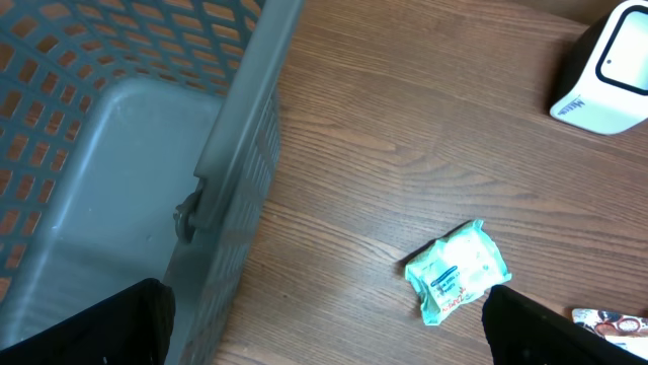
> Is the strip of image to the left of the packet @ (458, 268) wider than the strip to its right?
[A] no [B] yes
[B]
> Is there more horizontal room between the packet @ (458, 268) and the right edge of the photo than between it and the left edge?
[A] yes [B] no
[B]
